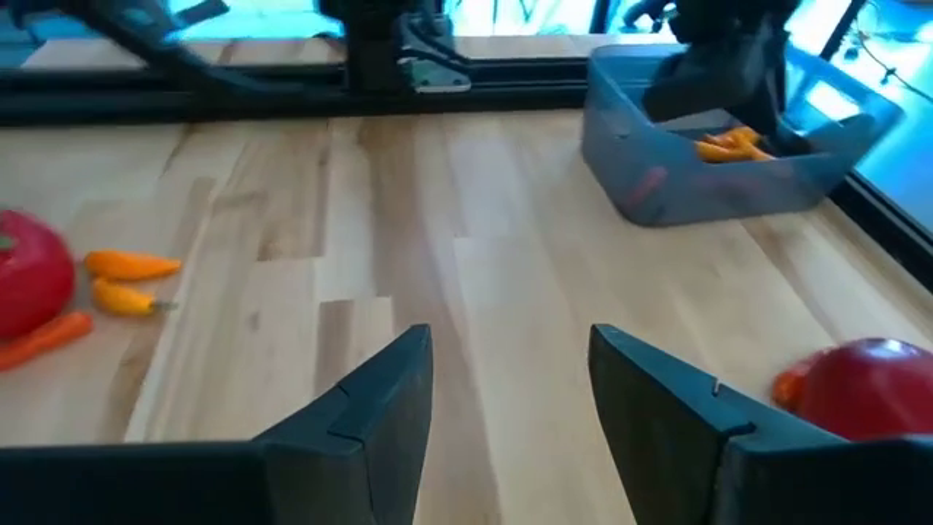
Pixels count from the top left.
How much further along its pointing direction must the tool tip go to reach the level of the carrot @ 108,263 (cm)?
Approximately 17.1 cm
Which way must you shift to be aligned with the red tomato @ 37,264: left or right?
Left
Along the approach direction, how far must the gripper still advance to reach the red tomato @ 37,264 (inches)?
Approximately 5.1 in
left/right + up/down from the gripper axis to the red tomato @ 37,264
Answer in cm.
23.7 cm to the left and 2.9 cm down
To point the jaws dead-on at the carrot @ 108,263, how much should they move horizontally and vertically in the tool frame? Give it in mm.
234 mm to the left and 44 mm down
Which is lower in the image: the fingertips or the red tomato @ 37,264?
The fingertips
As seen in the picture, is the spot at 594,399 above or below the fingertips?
Below
